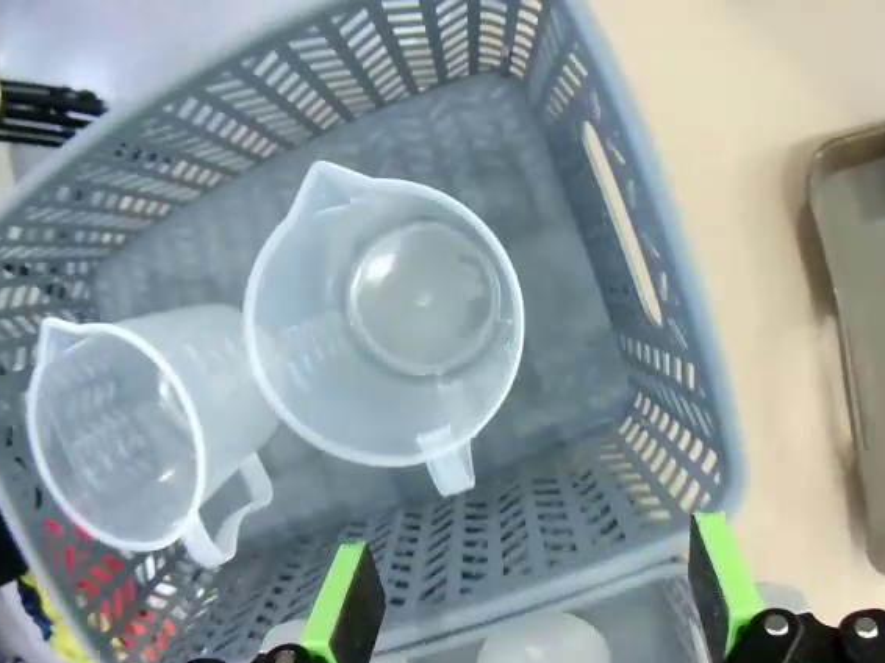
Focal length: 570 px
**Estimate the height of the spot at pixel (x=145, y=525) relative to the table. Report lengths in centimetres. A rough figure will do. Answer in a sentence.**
It's 11 centimetres up.

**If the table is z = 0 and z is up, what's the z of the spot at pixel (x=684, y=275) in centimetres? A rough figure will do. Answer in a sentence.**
It's 13 centimetres up.

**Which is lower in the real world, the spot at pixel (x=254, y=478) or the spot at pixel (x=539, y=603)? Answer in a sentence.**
The spot at pixel (x=254, y=478) is lower.

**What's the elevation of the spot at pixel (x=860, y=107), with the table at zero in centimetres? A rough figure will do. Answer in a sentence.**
It's 0 centimetres up.

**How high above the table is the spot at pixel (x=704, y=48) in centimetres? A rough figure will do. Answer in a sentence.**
Its height is 0 centimetres.

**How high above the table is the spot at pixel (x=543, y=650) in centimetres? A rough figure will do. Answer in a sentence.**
Its height is 4 centimetres.

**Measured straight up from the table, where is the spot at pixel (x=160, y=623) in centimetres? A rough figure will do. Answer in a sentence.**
It's 9 centimetres up.

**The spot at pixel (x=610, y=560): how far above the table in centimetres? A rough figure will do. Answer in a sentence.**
Its height is 13 centimetres.

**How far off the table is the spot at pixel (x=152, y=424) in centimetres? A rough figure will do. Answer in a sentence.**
It's 4 centimetres up.

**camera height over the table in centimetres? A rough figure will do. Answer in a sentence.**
The camera is at 30 centimetres.

